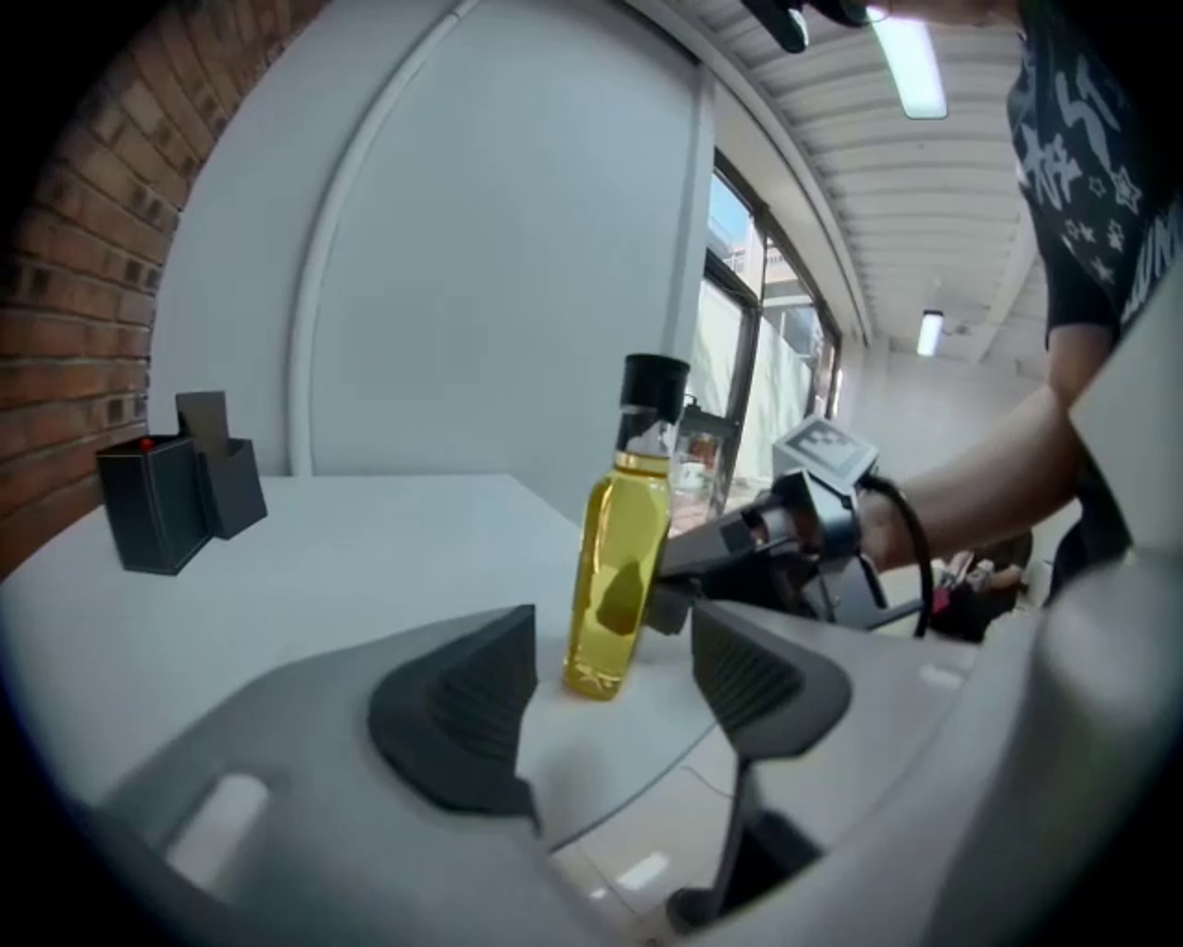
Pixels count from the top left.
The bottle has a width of 43 mm.
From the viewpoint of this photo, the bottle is 139 mm away.
